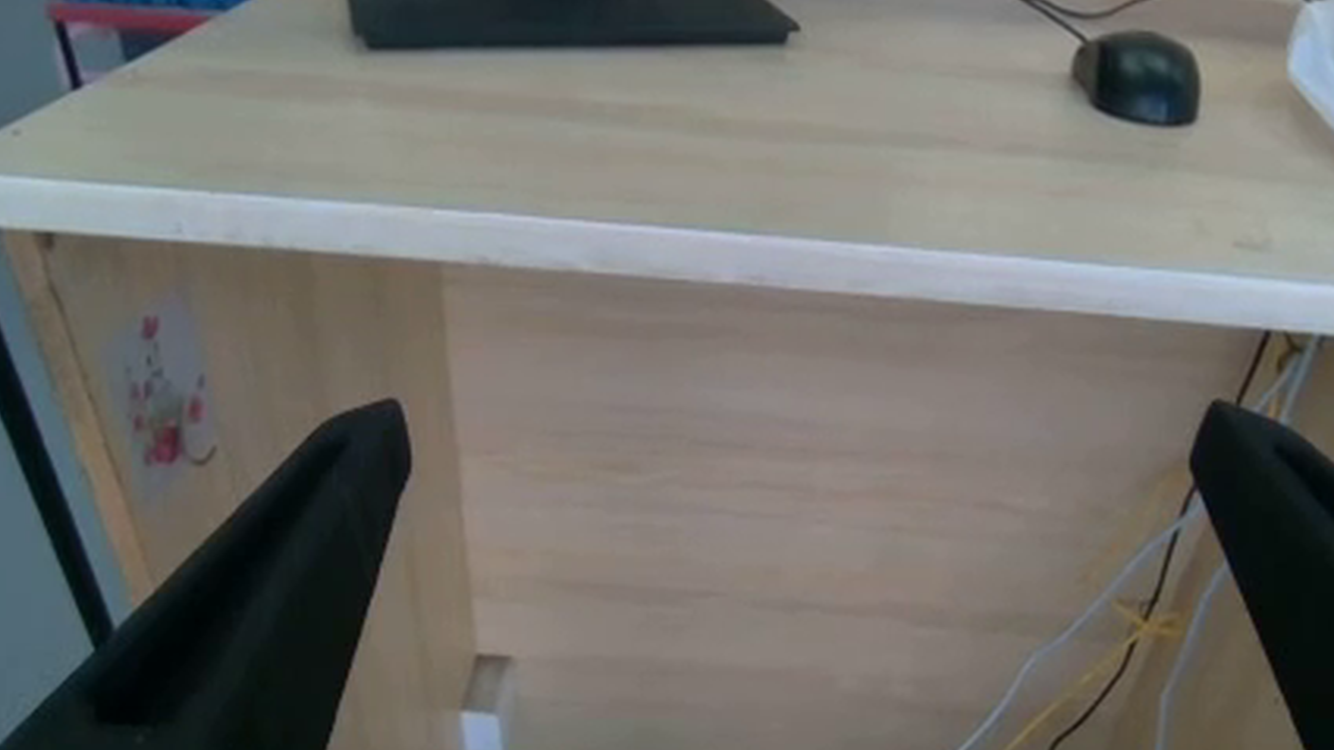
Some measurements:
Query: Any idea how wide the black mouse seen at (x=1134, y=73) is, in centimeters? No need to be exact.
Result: roughly 6 cm
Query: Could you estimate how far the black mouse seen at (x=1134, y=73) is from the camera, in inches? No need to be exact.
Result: roughly 19 in
